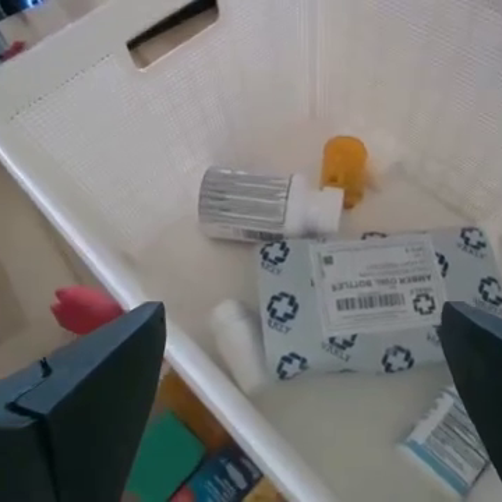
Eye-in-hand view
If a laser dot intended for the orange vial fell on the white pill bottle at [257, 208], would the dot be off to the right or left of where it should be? left
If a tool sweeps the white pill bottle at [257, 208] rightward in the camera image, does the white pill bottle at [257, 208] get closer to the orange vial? yes
